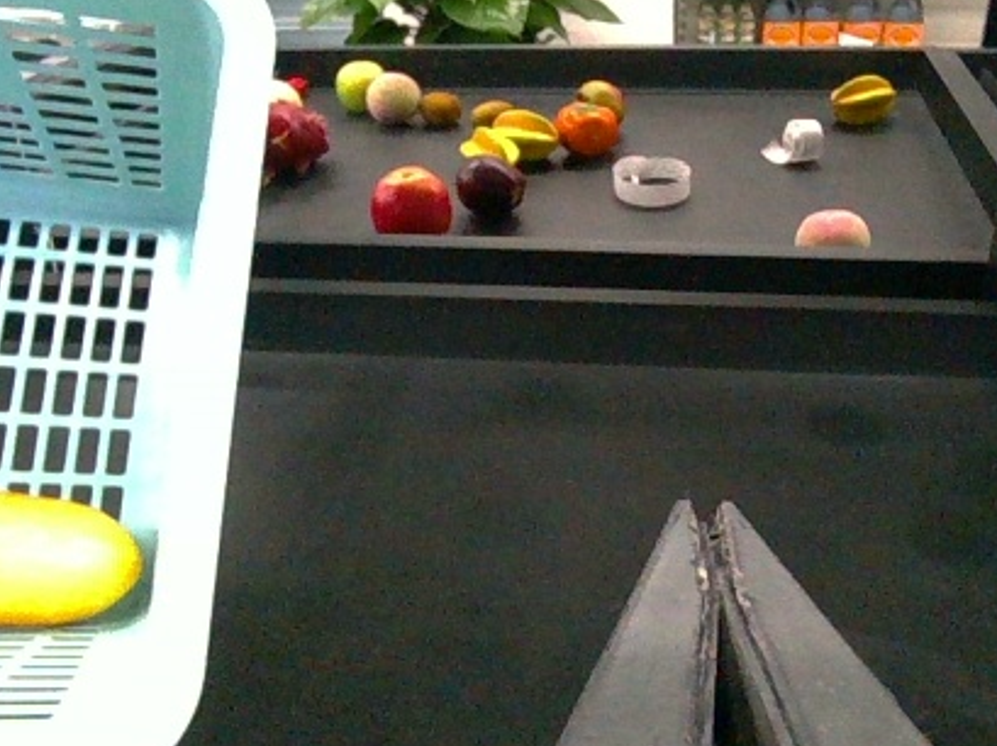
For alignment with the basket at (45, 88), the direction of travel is left.
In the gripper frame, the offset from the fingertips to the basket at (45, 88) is 24.0 cm left, 5.3 cm down and 31.6 cm forward.
